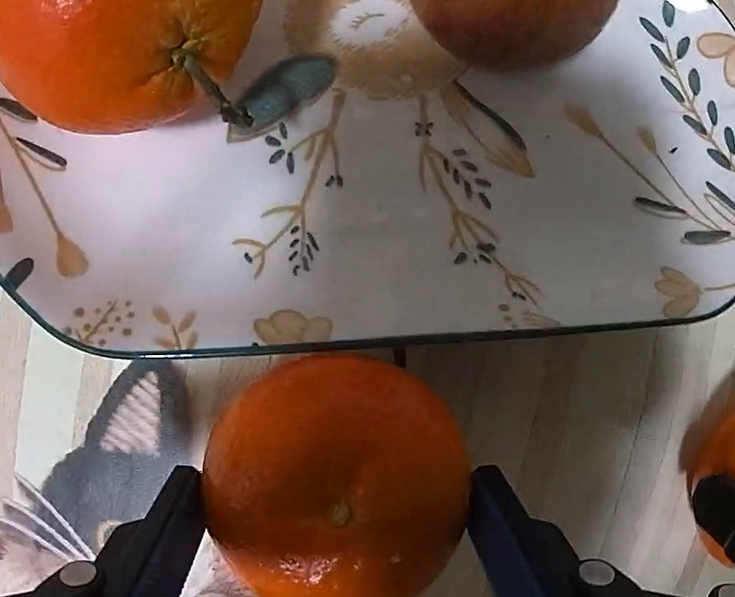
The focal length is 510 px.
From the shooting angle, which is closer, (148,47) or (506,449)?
(148,47)

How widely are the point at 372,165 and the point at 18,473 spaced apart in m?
0.15

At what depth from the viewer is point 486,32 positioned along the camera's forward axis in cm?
11.7

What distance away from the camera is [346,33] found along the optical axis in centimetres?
14.5

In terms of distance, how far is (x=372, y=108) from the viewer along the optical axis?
143mm

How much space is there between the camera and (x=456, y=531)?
99 millimetres

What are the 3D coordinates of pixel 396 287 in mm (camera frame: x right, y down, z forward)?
(7, -3, 129)

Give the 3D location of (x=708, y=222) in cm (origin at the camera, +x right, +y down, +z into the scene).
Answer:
(11.6, -2.8, 14.1)

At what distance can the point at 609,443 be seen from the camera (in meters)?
0.15

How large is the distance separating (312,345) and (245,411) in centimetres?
2.3

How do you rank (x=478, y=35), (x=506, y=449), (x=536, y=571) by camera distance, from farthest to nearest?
1. (x=506, y=449)
2. (x=478, y=35)
3. (x=536, y=571)

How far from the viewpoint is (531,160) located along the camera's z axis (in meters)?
0.14

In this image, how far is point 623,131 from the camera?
0.488 ft

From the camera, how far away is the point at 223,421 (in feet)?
0.34

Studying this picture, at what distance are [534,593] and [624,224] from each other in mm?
118

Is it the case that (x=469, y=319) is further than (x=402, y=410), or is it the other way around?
(x=469, y=319)

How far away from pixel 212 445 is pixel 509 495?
0.212 ft

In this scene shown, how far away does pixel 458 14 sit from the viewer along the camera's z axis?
0.12 metres

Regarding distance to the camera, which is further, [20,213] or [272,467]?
[20,213]

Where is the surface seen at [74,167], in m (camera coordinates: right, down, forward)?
(-0.089, -0.042, 0.132)

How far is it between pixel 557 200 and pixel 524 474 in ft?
0.28

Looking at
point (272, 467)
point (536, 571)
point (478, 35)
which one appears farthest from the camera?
point (478, 35)

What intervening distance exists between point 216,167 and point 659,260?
13.7cm
